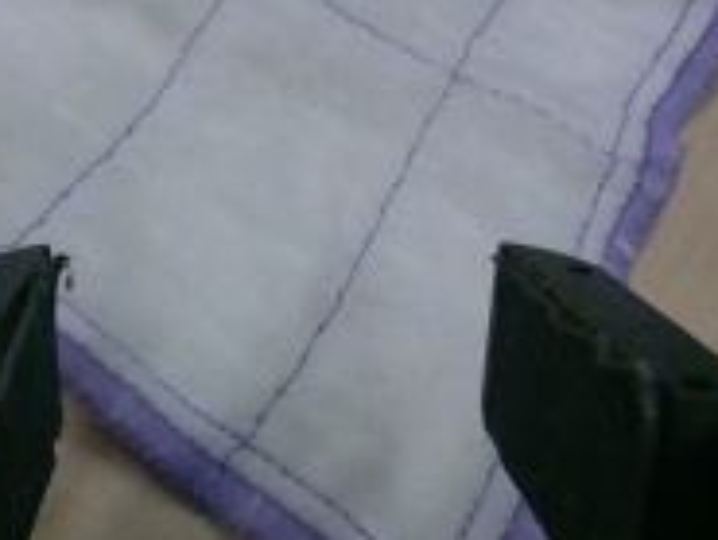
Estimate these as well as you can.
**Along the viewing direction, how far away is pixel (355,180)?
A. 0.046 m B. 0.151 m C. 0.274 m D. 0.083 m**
B.

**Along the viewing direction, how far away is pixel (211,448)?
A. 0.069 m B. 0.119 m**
B.

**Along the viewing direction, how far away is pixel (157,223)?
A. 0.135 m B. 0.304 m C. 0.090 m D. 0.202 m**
A.

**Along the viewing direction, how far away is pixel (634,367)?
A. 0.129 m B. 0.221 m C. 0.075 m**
C.

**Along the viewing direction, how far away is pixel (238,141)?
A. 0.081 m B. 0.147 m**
B.

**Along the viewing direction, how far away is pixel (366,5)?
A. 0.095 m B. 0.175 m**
B.

